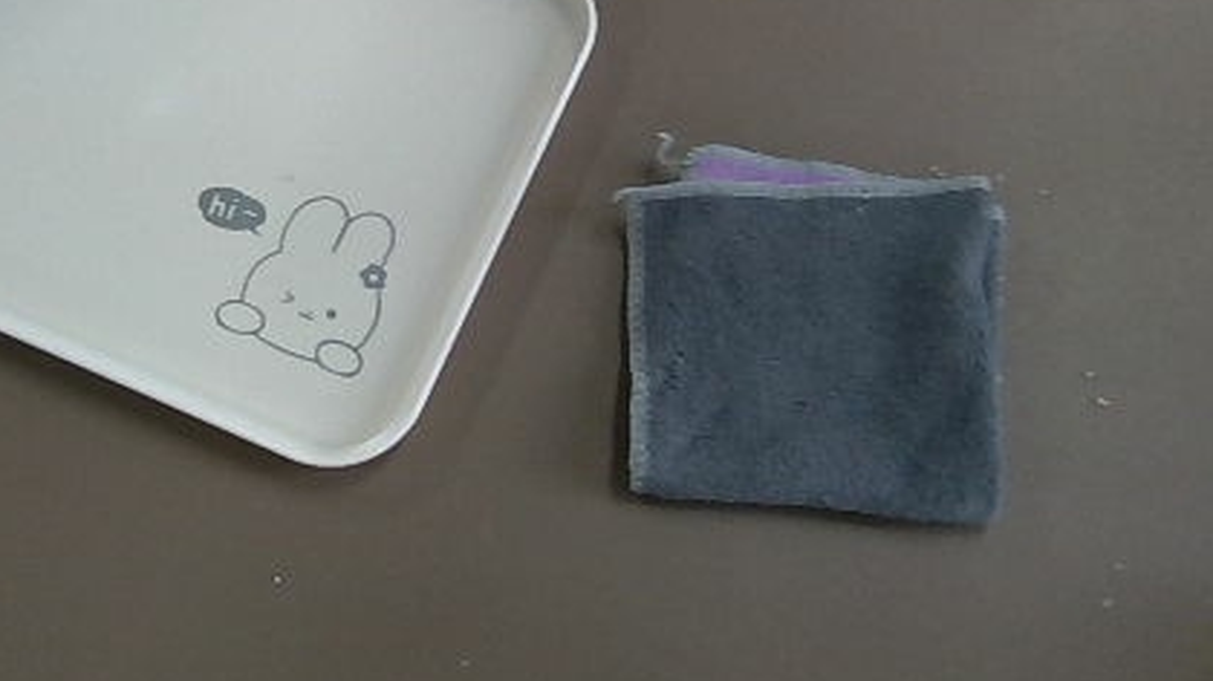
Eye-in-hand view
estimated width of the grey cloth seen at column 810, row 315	4.9 inches
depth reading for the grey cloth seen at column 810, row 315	18.3 inches
